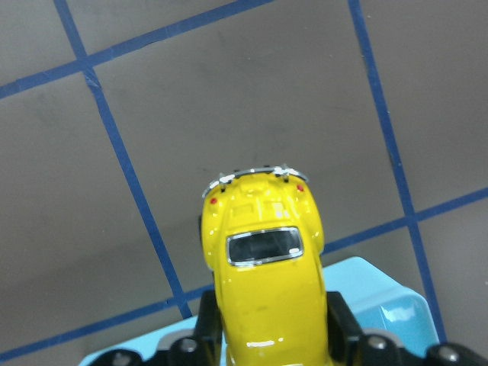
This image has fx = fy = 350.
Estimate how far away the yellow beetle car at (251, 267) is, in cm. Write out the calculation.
Real size ≈ 4.1 cm
Endpoints: (212, 270), (320, 264)
Size in the image = sqrt((320 - 212)^2 + (270 - 264)^2) = 108 px
Distance = focal length * real size / size in the image = 350 * 4.1 / 108 = 13.3 cm
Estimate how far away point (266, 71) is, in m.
0.32
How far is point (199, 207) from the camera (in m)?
0.34
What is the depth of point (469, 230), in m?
0.34
